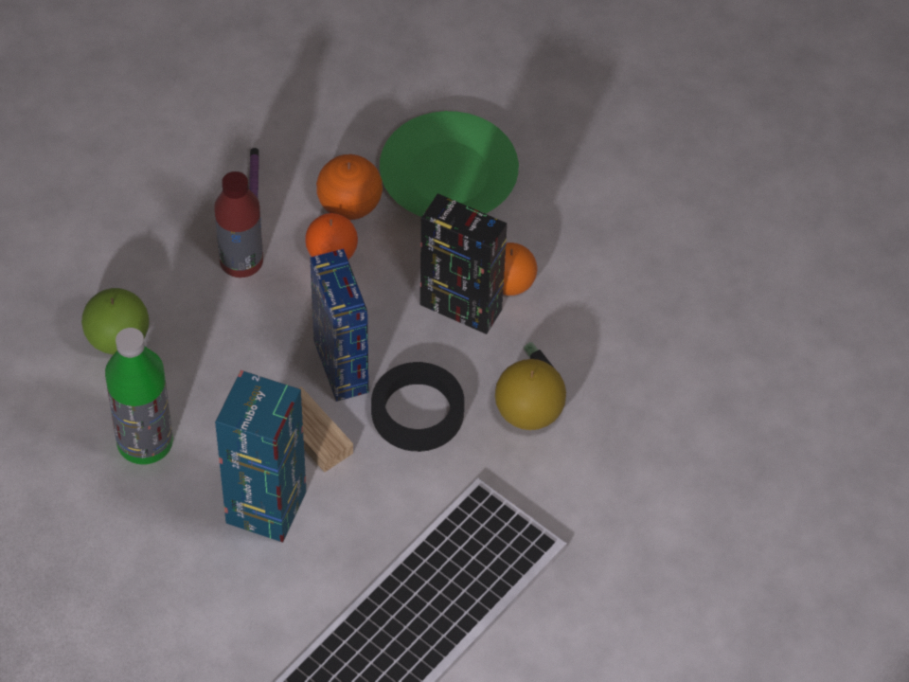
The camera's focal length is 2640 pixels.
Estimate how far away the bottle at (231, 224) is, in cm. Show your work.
True size ~ 5.3 cm
Opposite edges: (215, 226), (261, 222)
Size in the image = sqrt((261 - 215)**2 + (226 - 222)**2) = 46 px
Distance from the camera = focal length * true size / size in the image = 2640 * 5.3 / 46 = 304.2 cm
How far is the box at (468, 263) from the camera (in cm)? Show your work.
True size ~ 9.9 cm
Opposite edges: (421, 261), (504, 266)
Size in the image = sqrt((504 - 421)**2 + (266 - 261)**2) = 83 px
Distance from the camera = focal length * true size / size in the image = 2640 * 9.9 / 83 = 314.9 cm
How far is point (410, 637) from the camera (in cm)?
286.2
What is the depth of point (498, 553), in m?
2.922
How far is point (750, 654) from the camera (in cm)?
287.7
